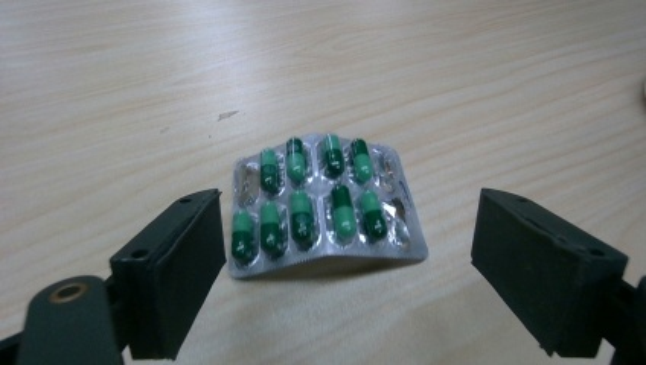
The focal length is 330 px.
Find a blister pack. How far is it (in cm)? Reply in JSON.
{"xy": [323, 206], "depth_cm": 12.5}
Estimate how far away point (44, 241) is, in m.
0.134
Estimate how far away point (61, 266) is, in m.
0.128
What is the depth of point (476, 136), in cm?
17.1
